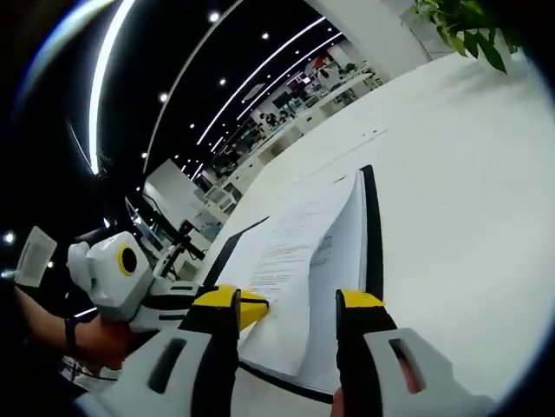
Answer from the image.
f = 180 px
| point (432, 130) to point (247, 186) dist (millimetres) | 2835 |
| point (237, 121) to point (154, 343) dist (millimetres) | 6115 |
| point (158, 270) to point (245, 182) dist (millimetres) | 2470 |
| distance camera to point (237, 121) (millimetres) | 5192 |
